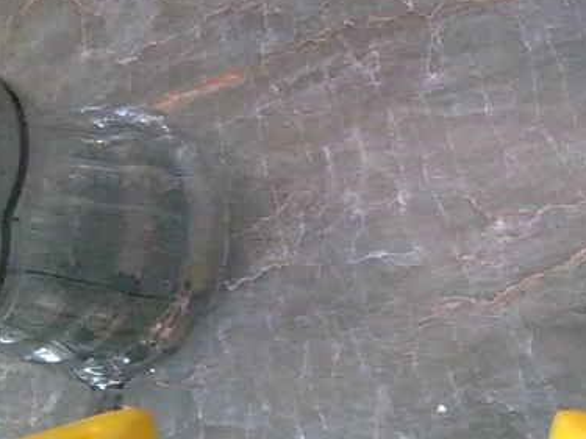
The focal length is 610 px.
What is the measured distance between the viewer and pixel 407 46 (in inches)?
8.84

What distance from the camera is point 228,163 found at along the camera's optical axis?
25.3cm

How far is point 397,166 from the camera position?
219mm

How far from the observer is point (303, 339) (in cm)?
22.6

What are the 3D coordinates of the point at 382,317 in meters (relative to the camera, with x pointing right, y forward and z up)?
(0.032, 0.214, -0.035)

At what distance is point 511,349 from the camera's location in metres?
0.19

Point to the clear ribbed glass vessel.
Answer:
(16, 231)

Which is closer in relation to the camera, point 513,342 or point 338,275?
point 513,342

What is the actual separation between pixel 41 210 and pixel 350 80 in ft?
0.40

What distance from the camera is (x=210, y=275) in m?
0.22

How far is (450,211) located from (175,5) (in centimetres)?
15.8

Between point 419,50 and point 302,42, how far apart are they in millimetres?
50

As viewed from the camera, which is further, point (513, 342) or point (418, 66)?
point (418, 66)

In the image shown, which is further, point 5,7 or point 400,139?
point 5,7

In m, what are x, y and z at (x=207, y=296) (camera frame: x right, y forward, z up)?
(-0.030, 0.222, -0.027)

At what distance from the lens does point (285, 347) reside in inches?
9.02

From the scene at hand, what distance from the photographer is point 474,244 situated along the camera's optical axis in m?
0.20

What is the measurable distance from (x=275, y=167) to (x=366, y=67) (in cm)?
5.2
